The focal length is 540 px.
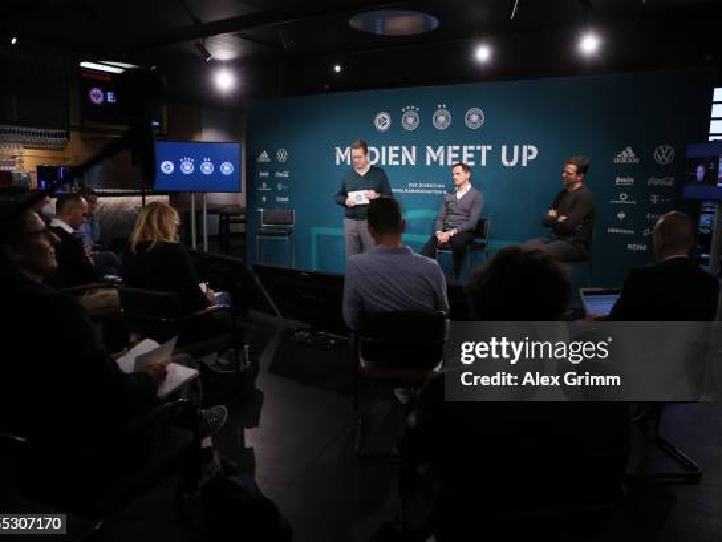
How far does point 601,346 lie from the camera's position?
247 cm

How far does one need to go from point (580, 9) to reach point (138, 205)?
669 centimetres

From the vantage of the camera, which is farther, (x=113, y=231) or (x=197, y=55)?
(x=197, y=55)

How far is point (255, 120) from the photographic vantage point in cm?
833

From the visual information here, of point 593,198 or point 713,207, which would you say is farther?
point 713,207

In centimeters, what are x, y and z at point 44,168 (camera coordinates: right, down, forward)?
(-499, -162, 866)

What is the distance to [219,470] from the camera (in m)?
1.98

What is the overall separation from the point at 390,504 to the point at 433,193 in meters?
5.21

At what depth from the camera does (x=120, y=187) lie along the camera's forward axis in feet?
34.7

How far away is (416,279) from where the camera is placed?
108 inches

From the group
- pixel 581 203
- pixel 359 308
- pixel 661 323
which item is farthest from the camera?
pixel 581 203

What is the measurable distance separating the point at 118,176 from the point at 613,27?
897cm

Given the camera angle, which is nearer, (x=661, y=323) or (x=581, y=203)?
(x=661, y=323)

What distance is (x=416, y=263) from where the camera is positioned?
2749mm

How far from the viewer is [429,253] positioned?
638 cm

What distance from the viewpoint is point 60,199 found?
3881mm

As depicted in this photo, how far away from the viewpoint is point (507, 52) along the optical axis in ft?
28.9

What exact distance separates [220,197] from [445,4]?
7169 millimetres

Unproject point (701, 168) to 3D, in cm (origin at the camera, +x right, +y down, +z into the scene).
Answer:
(328, -99, 517)

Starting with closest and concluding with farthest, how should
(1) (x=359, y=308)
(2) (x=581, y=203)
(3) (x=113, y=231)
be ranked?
(1) (x=359, y=308) → (2) (x=581, y=203) → (3) (x=113, y=231)

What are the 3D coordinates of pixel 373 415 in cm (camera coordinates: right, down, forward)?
(8, 87, 328)

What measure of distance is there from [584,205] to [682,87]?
1782mm

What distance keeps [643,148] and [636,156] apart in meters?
0.10
